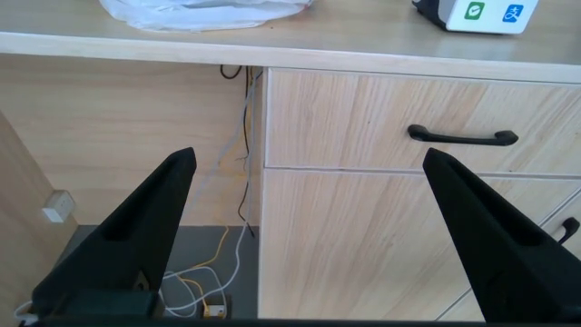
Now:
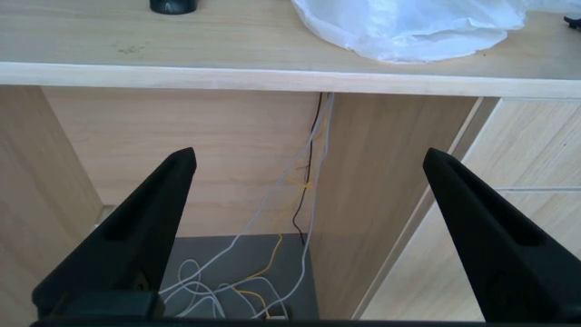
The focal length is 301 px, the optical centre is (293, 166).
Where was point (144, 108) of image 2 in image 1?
[79, 92]
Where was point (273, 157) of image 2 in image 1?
[214, 147]
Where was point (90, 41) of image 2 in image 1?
out of view
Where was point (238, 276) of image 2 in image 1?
[183, 265]
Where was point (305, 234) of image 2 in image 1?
[256, 227]
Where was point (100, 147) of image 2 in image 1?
[41, 130]
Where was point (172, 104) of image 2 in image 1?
[105, 89]
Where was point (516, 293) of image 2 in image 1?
on the gripper
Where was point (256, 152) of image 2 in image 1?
[196, 141]
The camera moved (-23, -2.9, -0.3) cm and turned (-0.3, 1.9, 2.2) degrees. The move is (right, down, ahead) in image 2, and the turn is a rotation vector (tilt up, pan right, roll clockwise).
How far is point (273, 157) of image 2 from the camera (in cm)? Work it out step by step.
In image 1: (214, 147)
Lens distortion: small
Without the rotation = (214, 147) rotated by (0.3, -1.9, -2.2) degrees = (202, 149)
Disparity in x = 202 - 273 = -71 px
Pixels from centre = 202 - 293 = -91 px
Depth = (focal length × move right - pixels from centre × move ahead) / disparity = (301 × (-23) - (-91) × (-0.3)) / (-71) = (-6923 - 27.3) / (-71) = -6950.3 / (-71) = 97.9 cm
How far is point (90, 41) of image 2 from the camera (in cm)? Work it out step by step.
In image 1: out of view, so can't triangulate
Depth ≈ 25.2 cm
